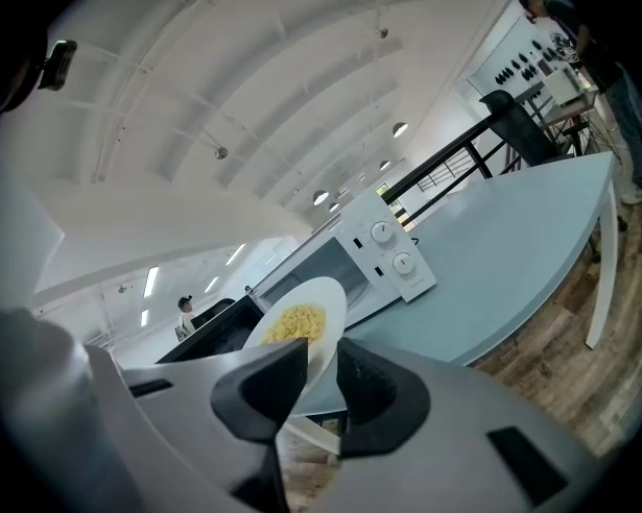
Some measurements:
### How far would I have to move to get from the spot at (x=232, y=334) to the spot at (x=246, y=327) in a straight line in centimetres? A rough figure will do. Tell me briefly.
Around 5 centimetres, point to point.

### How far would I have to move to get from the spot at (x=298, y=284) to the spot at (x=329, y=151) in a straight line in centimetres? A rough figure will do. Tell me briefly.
Around 489 centimetres, point to point.

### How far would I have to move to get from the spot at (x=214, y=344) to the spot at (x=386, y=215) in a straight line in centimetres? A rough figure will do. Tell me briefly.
Around 44 centimetres, point to point.

